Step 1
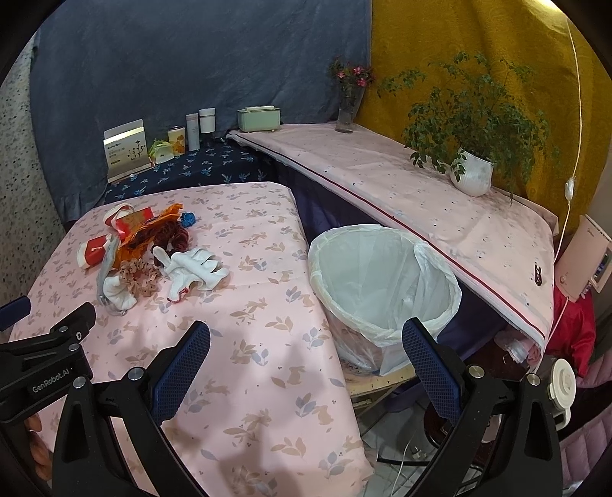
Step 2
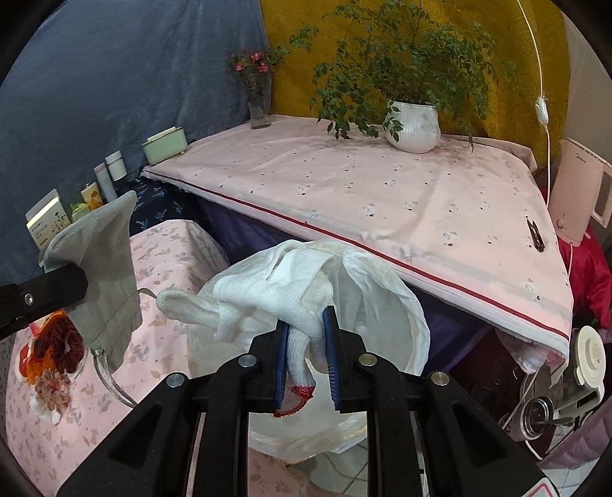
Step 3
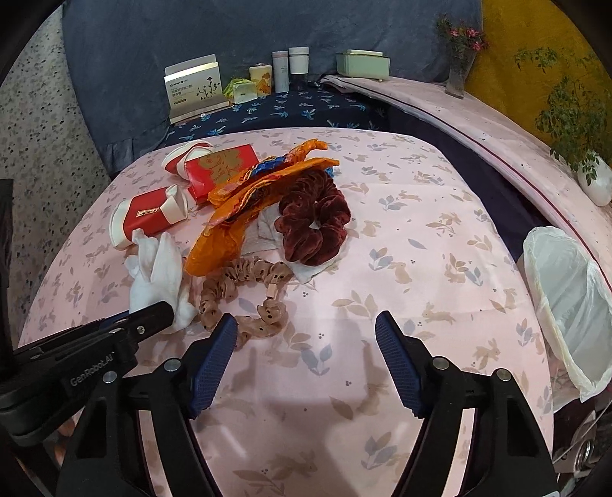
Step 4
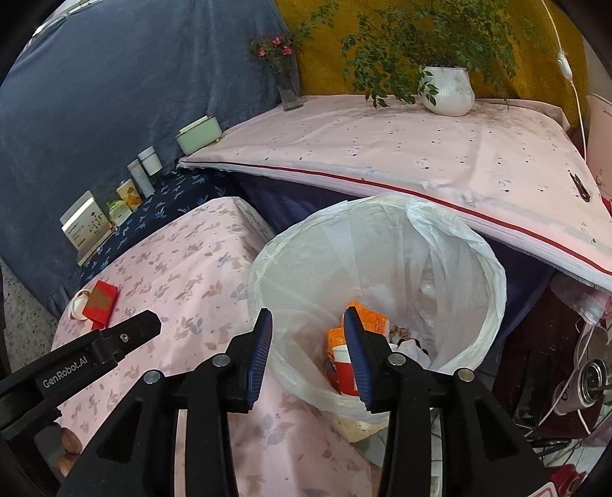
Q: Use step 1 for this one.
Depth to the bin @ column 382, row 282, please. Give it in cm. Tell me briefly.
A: Approximately 51.4 cm.
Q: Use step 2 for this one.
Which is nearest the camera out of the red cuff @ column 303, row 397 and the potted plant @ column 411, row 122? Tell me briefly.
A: The nearer one is the red cuff.
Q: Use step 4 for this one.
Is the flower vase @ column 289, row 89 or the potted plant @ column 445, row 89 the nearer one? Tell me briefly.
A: The closer one is the potted plant.
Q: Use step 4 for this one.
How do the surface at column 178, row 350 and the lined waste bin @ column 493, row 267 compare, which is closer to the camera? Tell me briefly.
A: The lined waste bin @ column 493, row 267 is nearer the lens.
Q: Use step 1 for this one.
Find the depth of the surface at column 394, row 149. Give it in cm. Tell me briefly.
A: Depth: 95.8 cm.
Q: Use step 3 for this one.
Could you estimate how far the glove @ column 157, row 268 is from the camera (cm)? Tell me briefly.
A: I'd say 15.0 cm.
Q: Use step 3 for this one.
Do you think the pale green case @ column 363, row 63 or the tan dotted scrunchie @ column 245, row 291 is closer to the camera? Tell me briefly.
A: The tan dotted scrunchie, it seems.
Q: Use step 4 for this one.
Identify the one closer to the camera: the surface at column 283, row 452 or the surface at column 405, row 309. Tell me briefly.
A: I'd say the surface at column 283, row 452.
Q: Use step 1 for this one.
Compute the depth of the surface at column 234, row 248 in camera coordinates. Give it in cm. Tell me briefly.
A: Around 40.6 cm.
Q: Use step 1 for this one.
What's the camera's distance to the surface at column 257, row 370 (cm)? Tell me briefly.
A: I'd estimate 24.8 cm.
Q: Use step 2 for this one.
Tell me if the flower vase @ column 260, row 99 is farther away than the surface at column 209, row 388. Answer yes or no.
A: Yes
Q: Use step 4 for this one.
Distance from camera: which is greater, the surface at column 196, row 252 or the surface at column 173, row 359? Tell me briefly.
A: That would be the surface at column 196, row 252.
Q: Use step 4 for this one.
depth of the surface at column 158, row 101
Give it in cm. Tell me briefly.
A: About 73.5 cm.
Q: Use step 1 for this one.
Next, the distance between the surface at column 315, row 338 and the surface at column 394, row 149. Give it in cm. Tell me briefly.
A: ~97.9 cm
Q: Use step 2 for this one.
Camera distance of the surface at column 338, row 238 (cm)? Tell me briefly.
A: That's 32.0 cm.
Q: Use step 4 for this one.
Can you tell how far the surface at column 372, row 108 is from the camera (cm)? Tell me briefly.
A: I'd say 60.6 cm.
